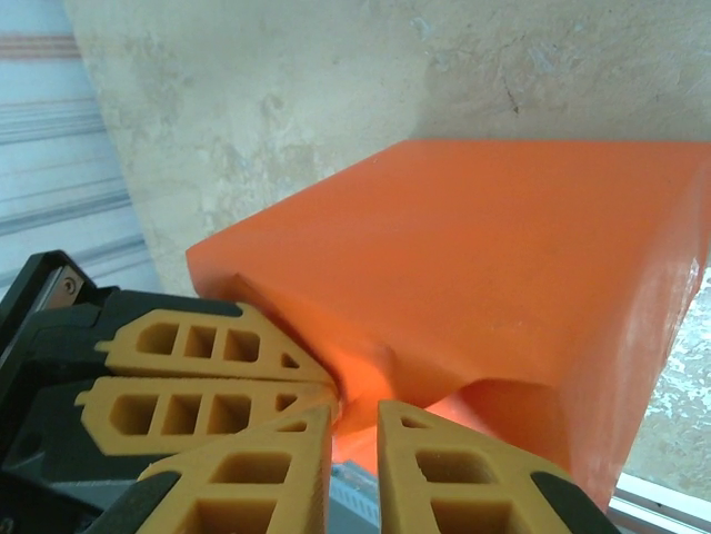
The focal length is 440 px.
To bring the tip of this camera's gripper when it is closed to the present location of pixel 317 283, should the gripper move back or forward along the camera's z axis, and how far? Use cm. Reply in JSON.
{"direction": "forward", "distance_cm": 3.0}

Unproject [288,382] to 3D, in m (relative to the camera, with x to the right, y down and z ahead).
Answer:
(-0.018, 0.032, 0.120)

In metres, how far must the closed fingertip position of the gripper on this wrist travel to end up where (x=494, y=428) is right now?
0.03

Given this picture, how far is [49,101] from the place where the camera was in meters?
0.62

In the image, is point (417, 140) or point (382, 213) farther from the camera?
point (417, 140)

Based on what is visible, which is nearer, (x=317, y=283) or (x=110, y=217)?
(x=317, y=283)

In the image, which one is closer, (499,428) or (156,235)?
(499,428)

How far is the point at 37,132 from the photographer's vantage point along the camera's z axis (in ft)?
2.00

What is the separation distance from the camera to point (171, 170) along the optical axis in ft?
1.72

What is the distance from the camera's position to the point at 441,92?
245mm

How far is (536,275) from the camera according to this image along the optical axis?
111 mm

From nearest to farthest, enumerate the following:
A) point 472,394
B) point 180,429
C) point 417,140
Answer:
point 472,394 < point 180,429 < point 417,140

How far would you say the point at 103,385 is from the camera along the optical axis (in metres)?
0.11

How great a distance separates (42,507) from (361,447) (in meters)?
0.08

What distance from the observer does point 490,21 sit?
21.4 centimetres

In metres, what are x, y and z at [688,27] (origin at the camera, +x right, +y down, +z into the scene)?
(0.127, -0.090, 0.165)

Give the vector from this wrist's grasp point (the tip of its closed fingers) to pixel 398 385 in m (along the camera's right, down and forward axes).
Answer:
(0.010, -0.006, 0.009)

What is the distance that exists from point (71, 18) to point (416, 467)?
735 mm

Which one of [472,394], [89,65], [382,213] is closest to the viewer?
[472,394]

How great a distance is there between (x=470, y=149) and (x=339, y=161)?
12.5 cm

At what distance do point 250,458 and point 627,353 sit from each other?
0.10 m

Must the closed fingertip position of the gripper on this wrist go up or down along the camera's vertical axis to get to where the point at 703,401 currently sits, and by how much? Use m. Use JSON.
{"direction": "down", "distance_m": 0.030}

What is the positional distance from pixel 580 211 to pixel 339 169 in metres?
0.21

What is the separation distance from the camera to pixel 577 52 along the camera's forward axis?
0.633 feet

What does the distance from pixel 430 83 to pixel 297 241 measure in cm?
15.0

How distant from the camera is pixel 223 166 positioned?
434 millimetres

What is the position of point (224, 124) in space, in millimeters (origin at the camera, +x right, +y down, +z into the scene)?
(-119, -131, 407)
